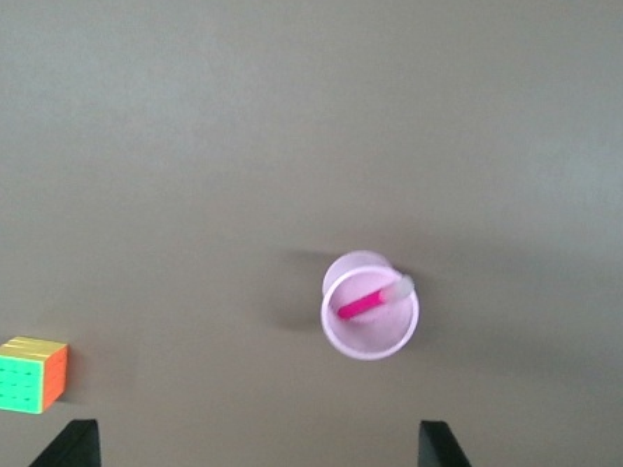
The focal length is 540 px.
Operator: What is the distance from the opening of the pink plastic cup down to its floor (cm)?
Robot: about 9.1 cm
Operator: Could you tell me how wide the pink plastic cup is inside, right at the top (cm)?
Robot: about 8.3 cm
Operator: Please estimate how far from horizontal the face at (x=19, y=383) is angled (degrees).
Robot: about 0 deg
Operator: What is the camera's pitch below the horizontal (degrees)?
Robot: about 82 deg
